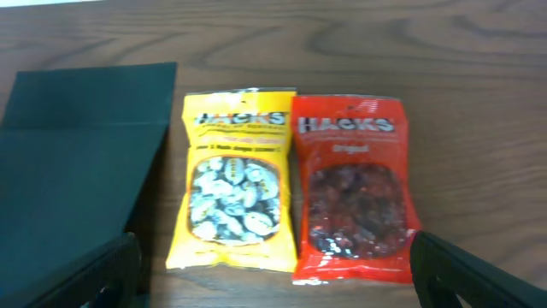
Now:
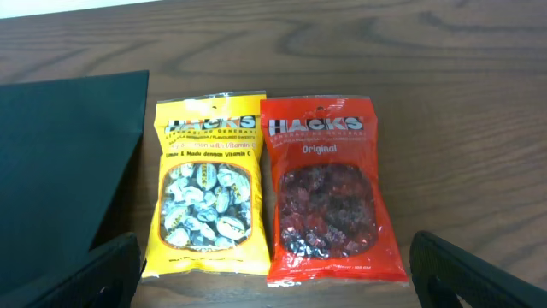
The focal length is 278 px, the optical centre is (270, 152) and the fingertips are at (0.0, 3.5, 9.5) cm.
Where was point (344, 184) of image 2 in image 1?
[375, 185]
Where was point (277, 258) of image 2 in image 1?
[304, 256]
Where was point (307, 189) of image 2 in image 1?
[336, 188]
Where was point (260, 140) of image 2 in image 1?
[289, 137]
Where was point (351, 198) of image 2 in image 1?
[381, 199]
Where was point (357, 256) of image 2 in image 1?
[386, 258]
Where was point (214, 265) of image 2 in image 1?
[239, 260]
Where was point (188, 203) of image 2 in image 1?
[216, 196]
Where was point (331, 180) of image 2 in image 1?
[362, 181]
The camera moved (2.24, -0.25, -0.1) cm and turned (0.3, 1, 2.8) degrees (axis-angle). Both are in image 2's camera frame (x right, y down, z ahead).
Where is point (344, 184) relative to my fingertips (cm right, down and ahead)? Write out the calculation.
Match in image 1: (375, 185)
Lens distortion: small
Without the rotation = (375, 185) rotated by (-0.3, -1, -2.8) degrees = (371, 181)
Parallax in x = 371 − 344 = 27 px
Pixels from centre = 371 − 270 = 101 px
Depth = (focal length × move right − pixels from centre × move ahead) ÷ parallax = (278 × 2.24 − 101 × (-0.1)) ÷ 27 = (622.72 − (-10.1)) ÷ 27 = 632.82 ÷ 27 = 23.4 cm
Right of the camera = (x − centre x) × depth ÷ focal length = (344 − 270) × 23.4 ÷ 278 = 6.2 cm
Down from the camera = (y − centre y) × depth ÷ focal length = (184 − 152) × 23.4 ÷ 278 = 2.7 cm
Offset = (right, down, depth) − fingertips = (6.2, 2.7, 23.4) − (0.0, 3.5, 9.5) = (6.2, -0.8, 13.9) cm
Between the fingers? no
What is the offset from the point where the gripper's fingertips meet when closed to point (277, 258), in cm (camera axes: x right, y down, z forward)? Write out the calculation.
Match in image 1: (304, 256)
Lens distortion: small
Without the rotation = (304, 256) rotated by (-0.3, -1, -2.8) degrees = (304, 256)
Parallax in x = 304 − 277 = 27 px
Pixels from centre = 304 − 270 = 34 px
Depth = (focal length × move right − pixels from centre × move ahead) ÷ parallax = (278 × 2.24 − 34 × (-0.1)) ÷ 27 = (622.72 − (-3.4)) ÷ 27 = 626.12 ÷ 27 = 23.2 cm
Right of the camera = (x − centre x) × depth ÷ focal length = (277 − 270) × 23.2 ÷ 278 = 0.6 cm
Down from the camera = (y − centre y) × depth ÷ focal length = (258 − 152) × 23.2 ÷ 278 = 8.8 cm
Offset = (right, down, depth) − fingertips = (0.6, 8.8, 23.2) − (0.0, 3.5, 9.5) = (0.6, 5.3, 13.7) cm
Between the fingers? no
